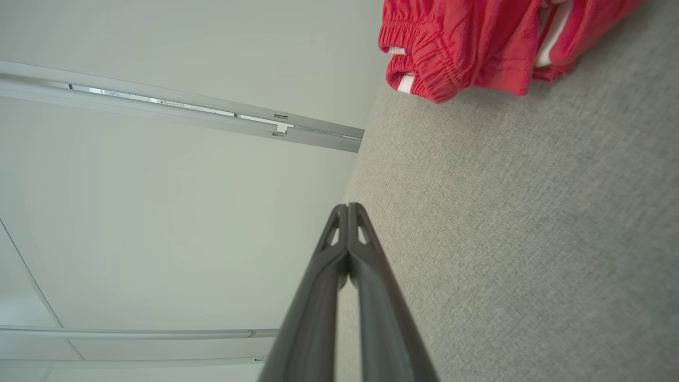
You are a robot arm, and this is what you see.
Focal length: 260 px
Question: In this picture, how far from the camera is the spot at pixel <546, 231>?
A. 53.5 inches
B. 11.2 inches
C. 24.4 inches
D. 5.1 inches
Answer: D

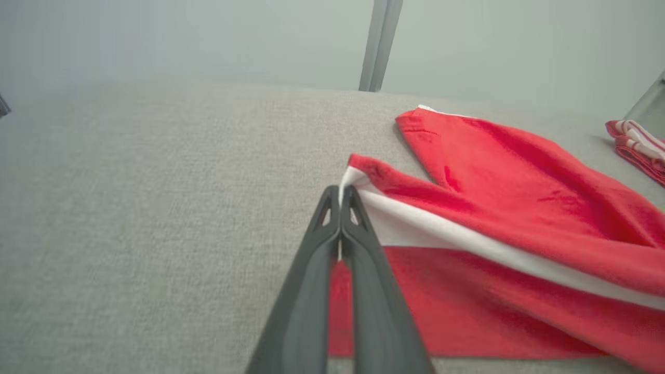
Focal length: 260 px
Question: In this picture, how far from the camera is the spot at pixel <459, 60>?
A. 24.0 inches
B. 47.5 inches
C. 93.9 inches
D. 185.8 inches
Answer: A

